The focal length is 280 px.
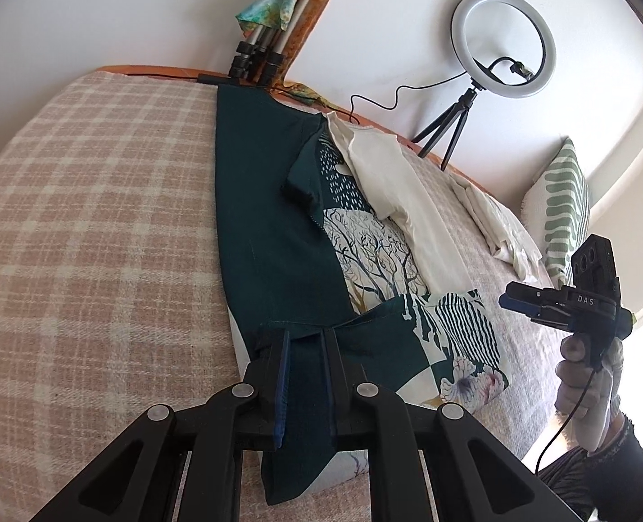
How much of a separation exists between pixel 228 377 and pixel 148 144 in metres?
0.219

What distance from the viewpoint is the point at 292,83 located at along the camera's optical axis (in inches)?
16.86

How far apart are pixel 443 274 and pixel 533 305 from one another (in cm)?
11.2

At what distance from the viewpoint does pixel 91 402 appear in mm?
88

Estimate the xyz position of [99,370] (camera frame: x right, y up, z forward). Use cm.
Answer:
(-11.3, -5.6, 10.0)

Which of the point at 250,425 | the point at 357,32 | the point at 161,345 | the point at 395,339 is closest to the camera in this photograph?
the point at 250,425

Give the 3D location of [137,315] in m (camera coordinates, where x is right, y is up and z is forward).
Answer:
(-0.102, -0.030, 0.127)

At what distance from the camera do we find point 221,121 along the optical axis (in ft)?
0.861

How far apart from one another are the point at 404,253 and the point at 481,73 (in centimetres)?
46.4

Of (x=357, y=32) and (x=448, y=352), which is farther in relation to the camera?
(x=357, y=32)

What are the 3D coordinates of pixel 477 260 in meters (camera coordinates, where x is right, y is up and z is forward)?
(0.240, 0.001, 0.378)

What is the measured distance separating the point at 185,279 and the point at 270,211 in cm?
8.7

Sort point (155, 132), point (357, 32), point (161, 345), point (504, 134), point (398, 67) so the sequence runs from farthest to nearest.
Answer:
point (504, 134) → point (398, 67) → point (357, 32) → point (155, 132) → point (161, 345)

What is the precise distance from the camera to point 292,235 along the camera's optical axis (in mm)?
204

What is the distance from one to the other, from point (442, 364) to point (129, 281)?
0.229 metres

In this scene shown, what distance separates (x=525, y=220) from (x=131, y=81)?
1.121 metres

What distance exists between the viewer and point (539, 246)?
0.745 metres

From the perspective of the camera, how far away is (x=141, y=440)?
49 millimetres

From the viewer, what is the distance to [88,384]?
92 millimetres

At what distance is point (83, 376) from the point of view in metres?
0.093

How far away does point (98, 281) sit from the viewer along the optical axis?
0.408ft

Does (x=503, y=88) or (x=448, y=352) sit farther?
(x=503, y=88)

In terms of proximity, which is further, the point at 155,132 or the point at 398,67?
the point at 398,67
